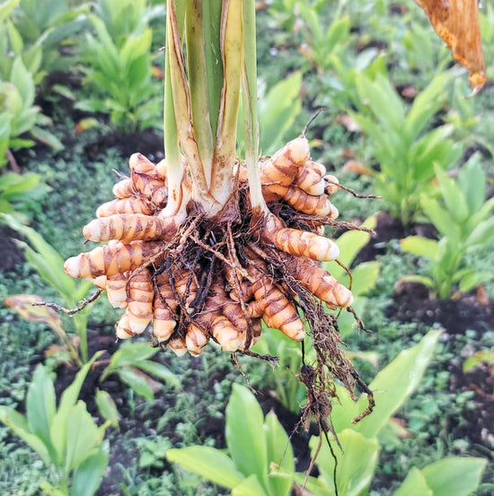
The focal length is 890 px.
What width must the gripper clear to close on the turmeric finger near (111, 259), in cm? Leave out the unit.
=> 2.0
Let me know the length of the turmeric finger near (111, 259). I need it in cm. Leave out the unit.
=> 7.0
